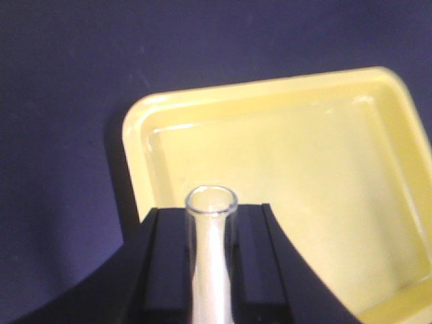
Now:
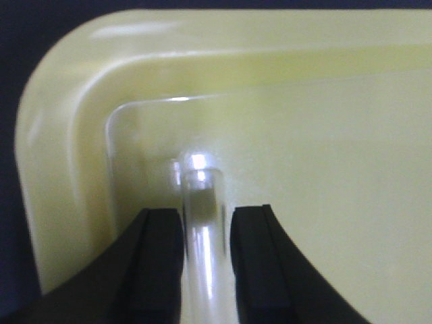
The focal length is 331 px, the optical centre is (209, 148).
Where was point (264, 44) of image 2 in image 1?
[203, 96]
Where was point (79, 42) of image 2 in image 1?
[137, 103]
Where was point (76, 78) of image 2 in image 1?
[137, 115]
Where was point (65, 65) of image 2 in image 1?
[133, 111]
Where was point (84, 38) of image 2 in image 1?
[138, 102]
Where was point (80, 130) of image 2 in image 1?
[139, 134]
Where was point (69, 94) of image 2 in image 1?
[135, 120]
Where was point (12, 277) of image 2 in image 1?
[113, 204]
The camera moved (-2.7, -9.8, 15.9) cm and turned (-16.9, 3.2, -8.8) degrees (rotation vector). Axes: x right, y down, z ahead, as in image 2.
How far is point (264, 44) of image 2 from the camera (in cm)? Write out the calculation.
In image 1: (203, 96)
Lens distortion: small
With the camera's turn undone = (203, 96) rotated by (16.9, -3.2, 8.8) degrees = (200, -14)
Parallax in x = 200 - 264 = -64 px
Pixels from centre = 200 - 209 = -9 px
Depth = (focal length * move right - pixels from centre * move ahead) / parallax = (331 * (-2.7) - (-9) * 15.9) / (-64) = (-893.7 - (-143.1)) / (-64) = -750.6 / (-64) = 11.7 cm
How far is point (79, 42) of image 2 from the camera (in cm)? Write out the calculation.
In image 1: (137, 103)
Lens distortion: small
With the camera's turn undone = (137, 103) rotated by (16.9, -3.2, 8.8) degrees = (126, -19)
Parallax in y = -19 - 42 = -61 px
Pixels from centre = -19 - 148 = -167 px
Depth = (focal length * move down - pixels from centre * move ahead) / parallax = (331 * (-9.8) - (-167) * 15.9) / (-61) = (-3243.8 - (-2655.3)) / (-61) = -588.5 / (-61) = 9.6 cm
